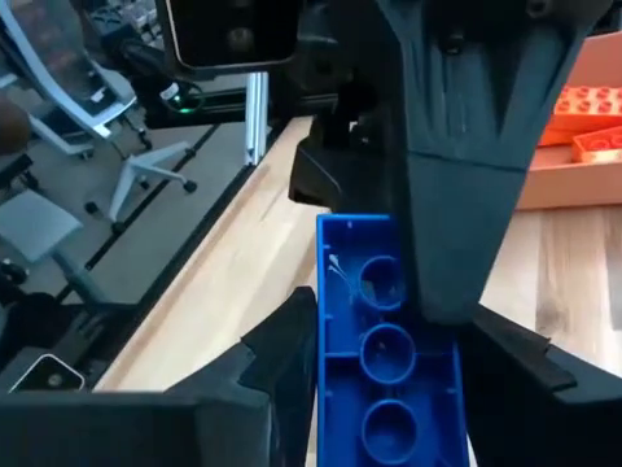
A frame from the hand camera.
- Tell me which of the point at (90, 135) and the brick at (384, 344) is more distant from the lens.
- The point at (90, 135).
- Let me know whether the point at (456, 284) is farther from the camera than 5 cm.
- Yes.
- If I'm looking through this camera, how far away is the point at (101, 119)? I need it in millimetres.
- 1842 mm.
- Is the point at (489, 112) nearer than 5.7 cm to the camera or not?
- No.
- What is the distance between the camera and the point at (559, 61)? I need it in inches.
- 3.6 in.
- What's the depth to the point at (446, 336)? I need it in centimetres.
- 9.2 cm.
